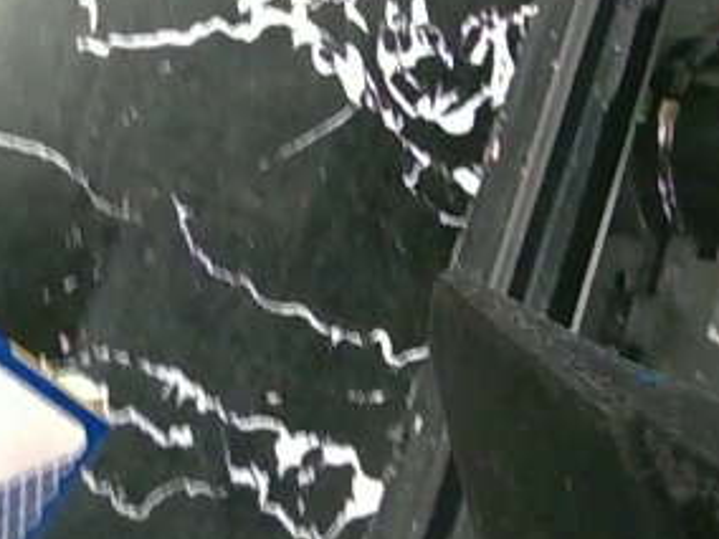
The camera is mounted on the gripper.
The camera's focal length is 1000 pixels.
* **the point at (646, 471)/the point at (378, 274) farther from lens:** The point at (378, 274).
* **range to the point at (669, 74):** 31.1 centimeters.
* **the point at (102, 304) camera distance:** 19.7 centimeters.
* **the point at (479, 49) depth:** 26.5 centimeters.
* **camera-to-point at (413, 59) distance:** 24.8 centimeters.
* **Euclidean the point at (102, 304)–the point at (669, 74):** 19.4 centimeters.
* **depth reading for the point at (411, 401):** 26.4 centimeters.
